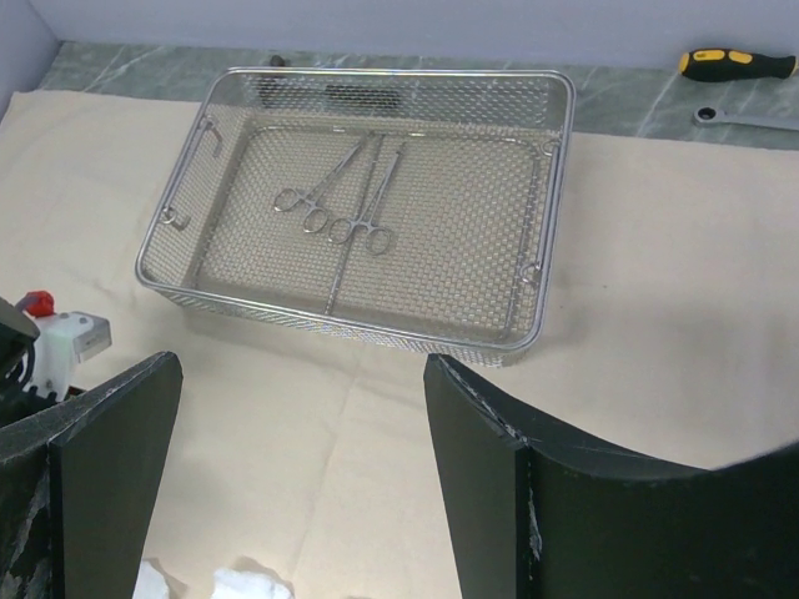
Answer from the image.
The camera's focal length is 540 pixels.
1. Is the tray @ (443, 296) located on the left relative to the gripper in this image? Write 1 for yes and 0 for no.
0
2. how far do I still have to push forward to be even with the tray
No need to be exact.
approximately 0.22 m
